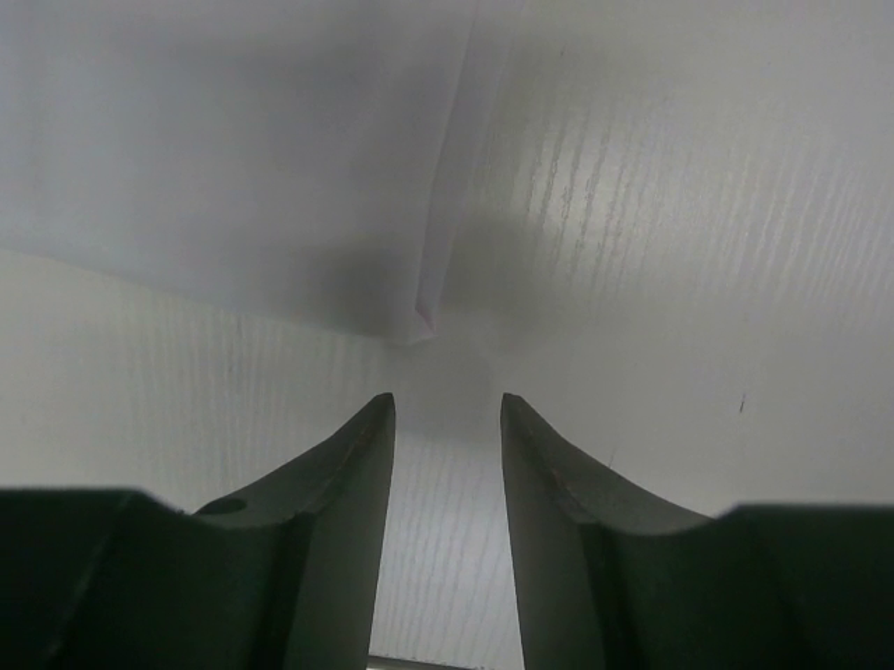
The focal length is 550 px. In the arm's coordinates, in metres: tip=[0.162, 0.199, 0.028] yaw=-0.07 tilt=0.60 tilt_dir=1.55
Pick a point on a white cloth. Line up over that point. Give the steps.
White cloth: pixel (261, 157)
Spot straight below the gripper: (452, 374)
Gap right in the image ≈ -0.056 m
Gap up in the image ≈ 0.064 m
Image right, in the arm's axes = (cos(yaw), sin(yaw)) = (cos(-0.07), sin(-0.07)) = (0.998, -0.070)
Image up, in the arm's axes = (-sin(yaw), cos(yaw)) = (0.070, 0.998)
Move = gap right × image right + gap up × image up = -0.056 × (0.998, -0.070) + 0.064 × (0.070, 0.998) = (-0.051, 0.068) m
Target = tip + move = (0.162, 0.199) + (-0.051, 0.068) = (0.111, 0.267) m
Distance to move = √((-0.051)² + 0.068²) = 0.085 m
Lined up to begin with (within 0.02 m)? 0.085 ≥ 0.02, so no
